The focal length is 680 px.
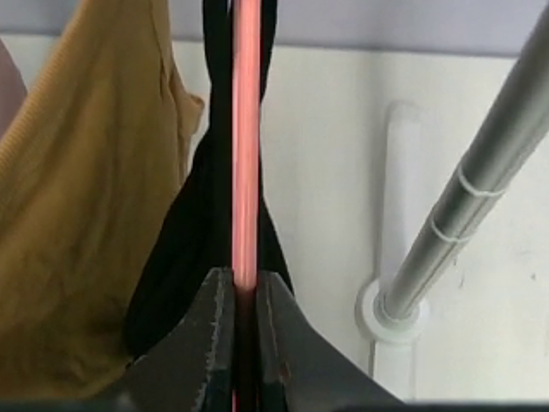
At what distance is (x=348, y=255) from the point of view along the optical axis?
586 millimetres

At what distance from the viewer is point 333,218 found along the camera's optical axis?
0.598 metres

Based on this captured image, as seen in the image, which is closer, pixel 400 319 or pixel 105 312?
pixel 105 312

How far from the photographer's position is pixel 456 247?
0.336 metres

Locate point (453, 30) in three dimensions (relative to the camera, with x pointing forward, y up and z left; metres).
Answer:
(0.618, 0.160, -0.163)

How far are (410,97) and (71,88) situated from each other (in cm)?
43.6

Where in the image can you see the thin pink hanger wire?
[255,35]

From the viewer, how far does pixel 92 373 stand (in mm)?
370

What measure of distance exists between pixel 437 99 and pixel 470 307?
7.77 inches

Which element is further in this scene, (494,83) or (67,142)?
(494,83)

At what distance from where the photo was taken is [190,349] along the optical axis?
97 millimetres

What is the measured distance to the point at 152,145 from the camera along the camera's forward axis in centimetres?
37.7

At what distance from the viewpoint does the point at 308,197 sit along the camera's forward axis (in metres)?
0.604

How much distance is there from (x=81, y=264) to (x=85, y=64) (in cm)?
10.1

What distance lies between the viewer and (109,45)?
0.931 feet

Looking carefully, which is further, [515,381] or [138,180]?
[515,381]

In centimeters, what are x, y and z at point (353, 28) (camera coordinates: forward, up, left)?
(62.6, 16.4, -7.3)

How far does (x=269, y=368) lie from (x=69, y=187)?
0.213m
